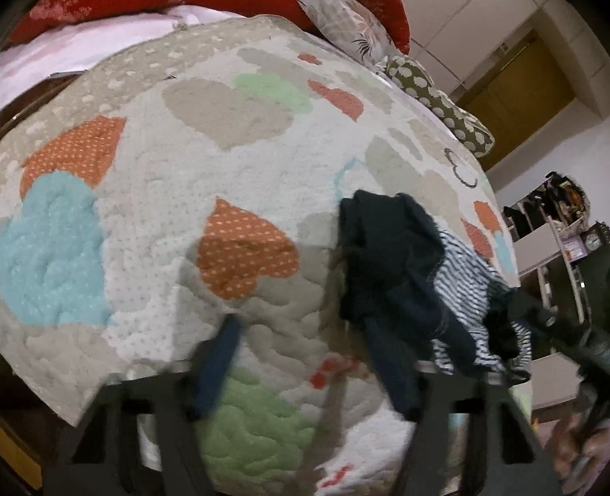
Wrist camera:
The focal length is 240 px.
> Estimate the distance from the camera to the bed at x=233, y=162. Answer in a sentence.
From where the picture was taken, the bed at x=233, y=162 is about 155 millimetres away.
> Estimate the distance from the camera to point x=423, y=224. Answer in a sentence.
From where the picture was taken, point x=423, y=224 is about 151 millimetres away.
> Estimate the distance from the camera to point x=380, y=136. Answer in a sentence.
From where the picture was taken, point x=380, y=136 is about 287 millimetres away.
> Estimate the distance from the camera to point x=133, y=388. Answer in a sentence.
From where the picture was taken, point x=133, y=388 is about 56 millimetres away.
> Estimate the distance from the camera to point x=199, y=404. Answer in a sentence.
From where the picture was taken, point x=199, y=404 is about 60 millimetres away.
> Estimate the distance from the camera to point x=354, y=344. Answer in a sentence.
From where the picture was taken, point x=354, y=344 is about 135 millimetres away.
